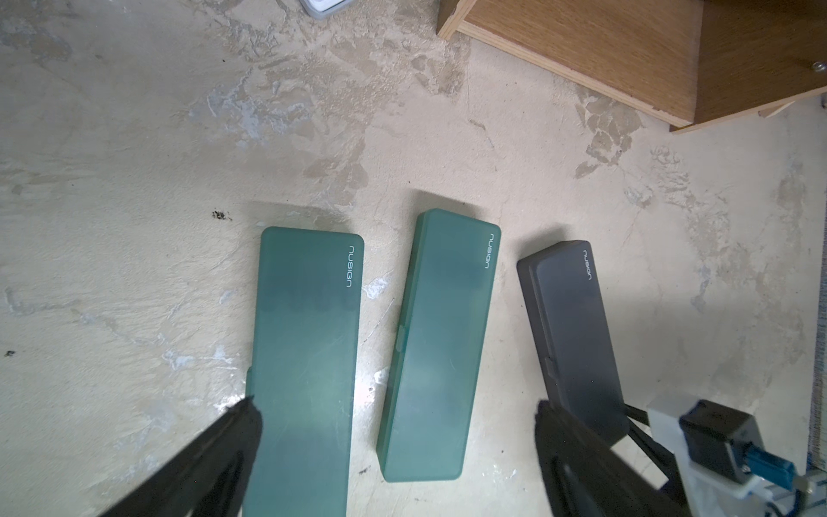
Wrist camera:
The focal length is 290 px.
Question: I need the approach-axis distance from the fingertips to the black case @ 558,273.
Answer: 0.160 m

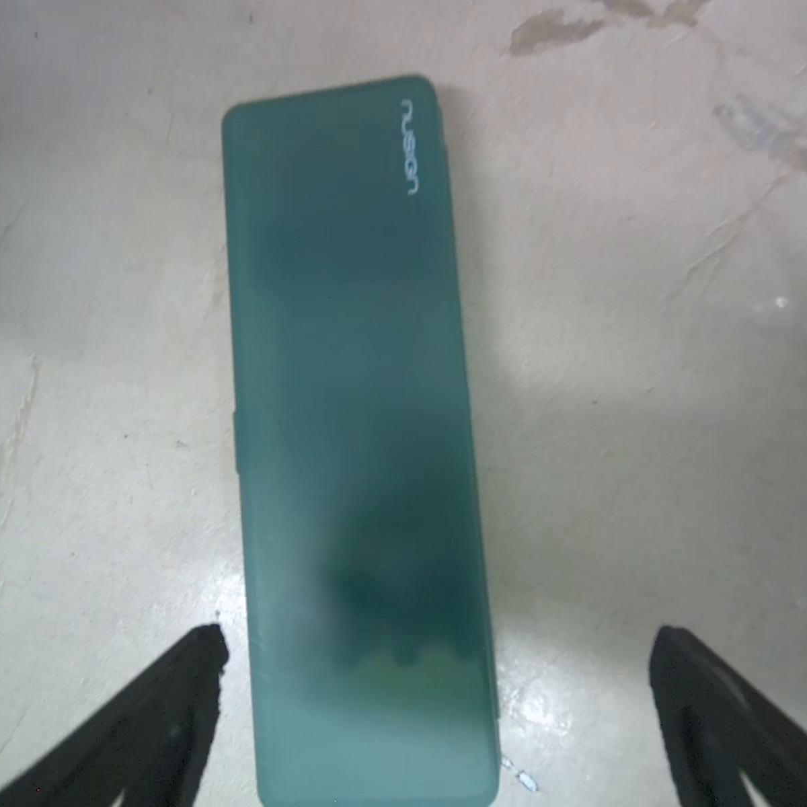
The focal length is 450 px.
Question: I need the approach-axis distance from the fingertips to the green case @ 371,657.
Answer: 0.025 m

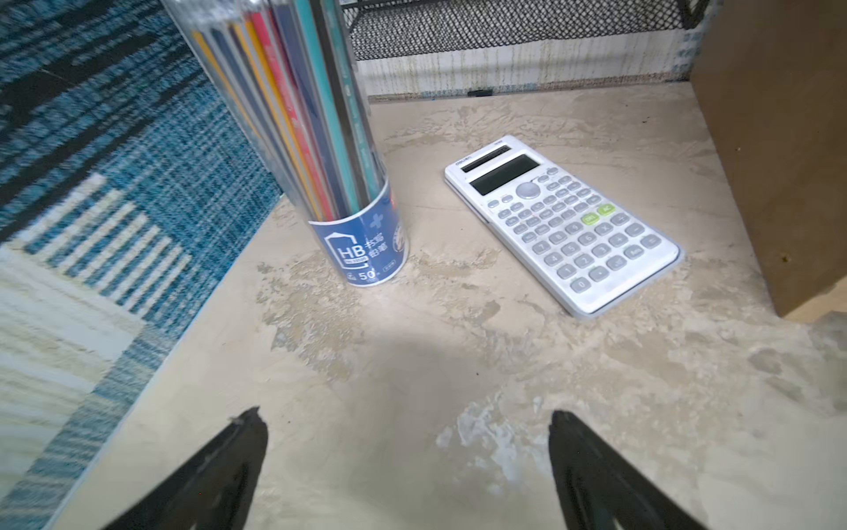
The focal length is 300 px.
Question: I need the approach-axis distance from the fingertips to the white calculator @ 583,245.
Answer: 0.116 m

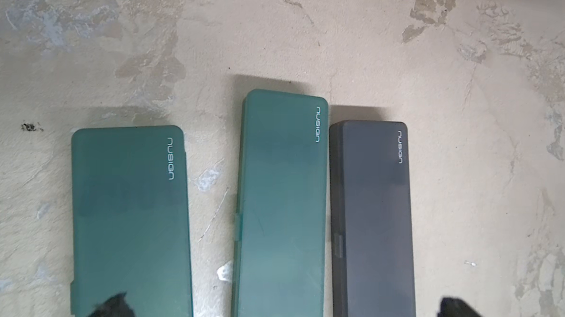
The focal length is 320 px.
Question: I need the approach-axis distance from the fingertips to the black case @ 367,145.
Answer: 0.175 m

